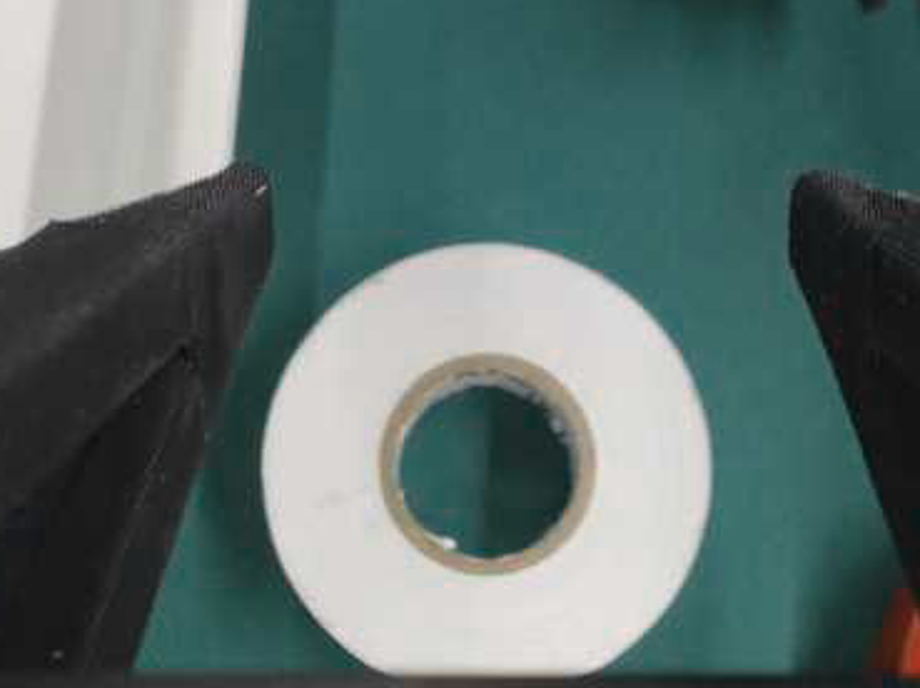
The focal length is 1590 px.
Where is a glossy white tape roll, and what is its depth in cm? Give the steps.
Position in the image: (514, 317)
Edge pixels: (263, 459), (709, 459)
Apparent span = 709 - 263 = 446 px
Real span ≈ 7.5 cm
Distance from the camera = focal length * real span / apparent span = 1590 * 7.5 / 446 = 26.7 cm
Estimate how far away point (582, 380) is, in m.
0.272
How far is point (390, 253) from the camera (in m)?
0.296
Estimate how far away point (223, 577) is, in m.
0.275
